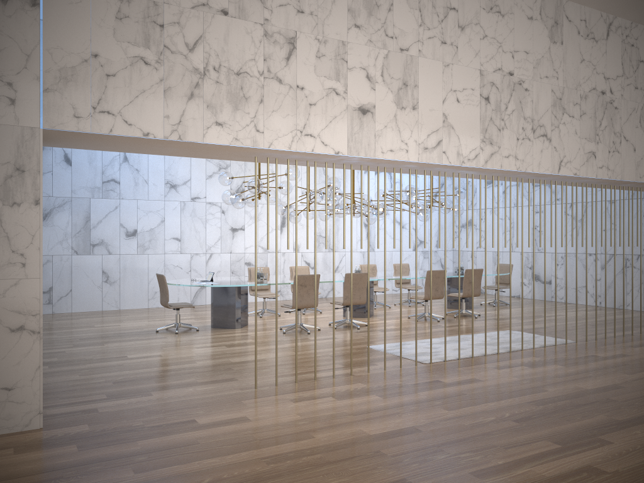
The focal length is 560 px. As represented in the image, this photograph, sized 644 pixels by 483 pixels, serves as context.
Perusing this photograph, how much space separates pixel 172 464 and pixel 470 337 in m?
6.04

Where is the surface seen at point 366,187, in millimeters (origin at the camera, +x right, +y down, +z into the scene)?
(1284, -1553, 15920)

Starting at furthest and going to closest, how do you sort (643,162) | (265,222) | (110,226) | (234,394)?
(265,222) > (110,226) > (643,162) > (234,394)

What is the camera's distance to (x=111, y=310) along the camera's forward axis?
488 inches

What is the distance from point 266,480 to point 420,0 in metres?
5.56

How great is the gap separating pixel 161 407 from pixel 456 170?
4.67 metres

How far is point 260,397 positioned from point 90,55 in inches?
139

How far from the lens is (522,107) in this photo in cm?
751

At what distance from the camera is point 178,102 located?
5209 millimetres

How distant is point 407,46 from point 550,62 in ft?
8.28

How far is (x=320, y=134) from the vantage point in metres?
5.96

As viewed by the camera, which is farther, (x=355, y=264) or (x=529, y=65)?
(x=355, y=264)

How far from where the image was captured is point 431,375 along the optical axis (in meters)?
6.48

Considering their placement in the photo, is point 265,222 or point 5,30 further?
point 265,222

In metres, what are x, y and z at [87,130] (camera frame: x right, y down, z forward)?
(-2.03, -0.96, 4.81)

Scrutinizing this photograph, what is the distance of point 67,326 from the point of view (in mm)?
10203

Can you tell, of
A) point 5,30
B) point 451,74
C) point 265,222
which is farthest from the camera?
point 265,222

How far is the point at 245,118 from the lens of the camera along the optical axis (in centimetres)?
554

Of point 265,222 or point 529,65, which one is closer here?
point 529,65

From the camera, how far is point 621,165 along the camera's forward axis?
8.62 meters

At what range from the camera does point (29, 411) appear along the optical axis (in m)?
4.60

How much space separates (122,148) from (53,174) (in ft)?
23.9

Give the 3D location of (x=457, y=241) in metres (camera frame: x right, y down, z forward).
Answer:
(4.22, 0.01, 17.37)
